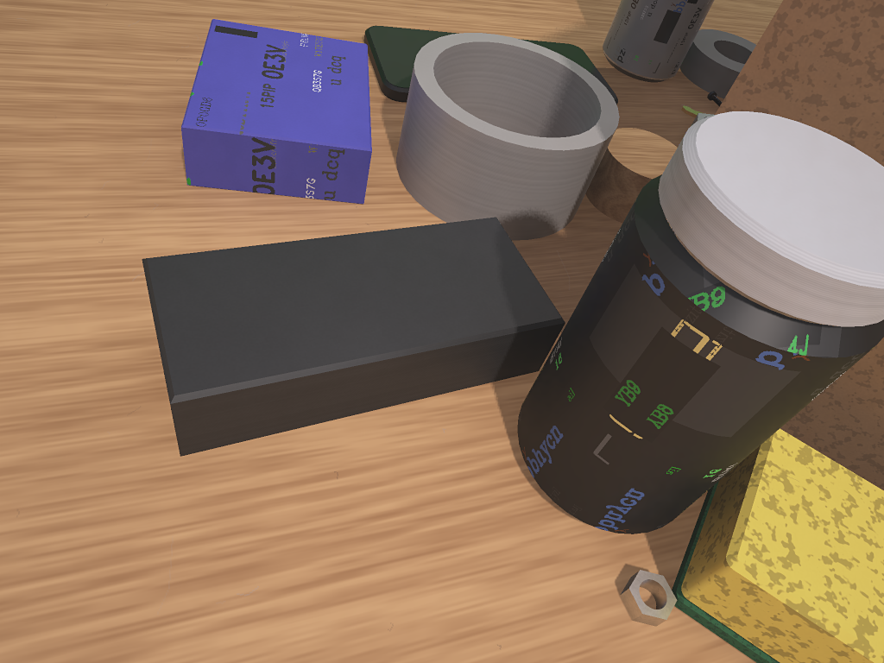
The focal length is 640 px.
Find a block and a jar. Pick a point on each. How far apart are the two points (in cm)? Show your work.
Block: at (341, 326), depth: about 19.4 cm
Jar: at (710, 319), depth: about 13.2 cm
Gap across the image: about 8.6 cm
Depth gap = 19.4 - 13.2 = 6.2 cm
Distance = sqrt(gap across the image^2 + depth gap^2) = sqrt(8.6^2 + 6.2^2) = 10.6 cm
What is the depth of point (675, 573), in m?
0.199
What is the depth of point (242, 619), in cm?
16.5
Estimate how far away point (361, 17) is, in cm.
39.4
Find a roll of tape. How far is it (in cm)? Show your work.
Pixel: (490, 158)
Opposite edges: (406, 110), (600, 162)
Apparent span = sqrt((600 - 406)^2 + (162 - 110)^2) = 201 px
Real span: about 8.6 cm
Depth = focal length * real span / apparent span = 640 * 8.6 / 201 = 27.4 cm
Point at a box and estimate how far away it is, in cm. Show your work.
Pixel: (279, 115)
Opposite edges: (189, 100), (369, 120)
Apparent span = sqrt((369 - 189)^2 + (120 - 100)^2) = 181 px
Real span: about 7.2 cm
Depth = focal length * real span / apparent span = 640 * 7.2 / 181 = 25.5 cm
